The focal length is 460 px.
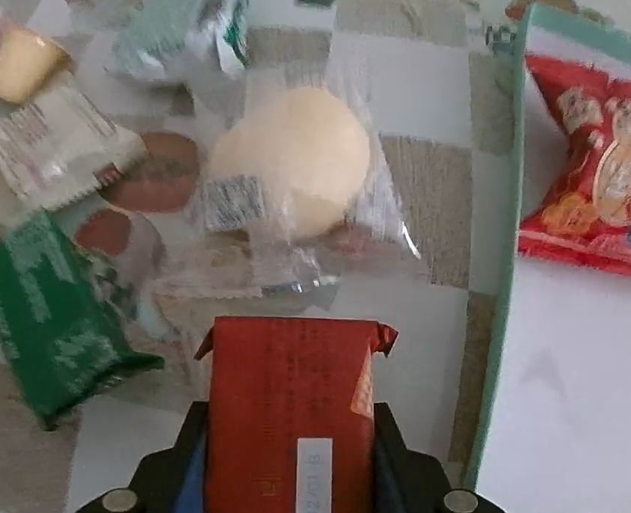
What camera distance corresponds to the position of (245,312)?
0.519 feet

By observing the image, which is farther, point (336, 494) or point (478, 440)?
point (478, 440)

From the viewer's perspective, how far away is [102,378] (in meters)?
0.129

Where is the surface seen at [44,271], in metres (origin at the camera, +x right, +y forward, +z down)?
(-0.093, 0.139, 0.004)

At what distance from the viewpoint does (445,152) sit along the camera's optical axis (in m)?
0.179

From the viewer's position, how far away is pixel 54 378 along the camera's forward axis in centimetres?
12.8

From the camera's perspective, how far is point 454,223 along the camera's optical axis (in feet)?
0.552

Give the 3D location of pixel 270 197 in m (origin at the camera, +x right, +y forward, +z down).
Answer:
(-0.013, 0.132, -0.017)

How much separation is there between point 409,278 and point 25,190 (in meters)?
0.153

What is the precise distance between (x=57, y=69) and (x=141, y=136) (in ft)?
0.264

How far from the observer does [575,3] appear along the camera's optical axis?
218 mm

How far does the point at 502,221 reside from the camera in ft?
0.552

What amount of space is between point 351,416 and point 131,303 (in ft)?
0.329

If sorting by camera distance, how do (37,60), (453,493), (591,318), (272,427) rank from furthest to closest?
(37,60) → (591,318) → (272,427) → (453,493)

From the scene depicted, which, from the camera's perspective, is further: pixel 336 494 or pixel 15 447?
pixel 15 447

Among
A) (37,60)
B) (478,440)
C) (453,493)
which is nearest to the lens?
(453,493)

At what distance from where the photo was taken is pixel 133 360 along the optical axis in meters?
0.134

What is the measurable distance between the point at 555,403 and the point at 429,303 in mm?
59

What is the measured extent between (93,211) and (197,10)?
9.6cm

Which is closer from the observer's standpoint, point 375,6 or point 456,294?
point 456,294

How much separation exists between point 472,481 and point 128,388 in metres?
0.119

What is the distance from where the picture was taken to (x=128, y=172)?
18.1 cm

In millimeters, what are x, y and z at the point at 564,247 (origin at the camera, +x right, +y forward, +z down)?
(91, 150, -5)
